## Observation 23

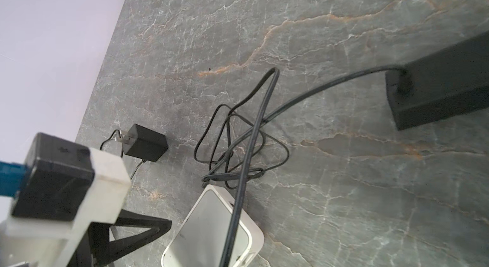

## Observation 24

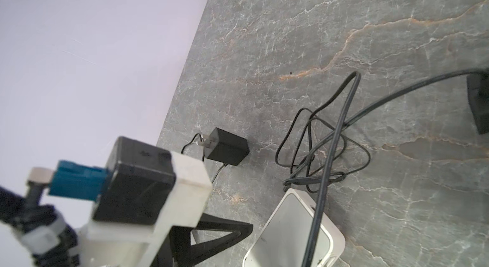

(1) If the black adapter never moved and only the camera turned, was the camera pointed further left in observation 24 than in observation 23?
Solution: Yes
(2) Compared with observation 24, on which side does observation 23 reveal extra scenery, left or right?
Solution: Right
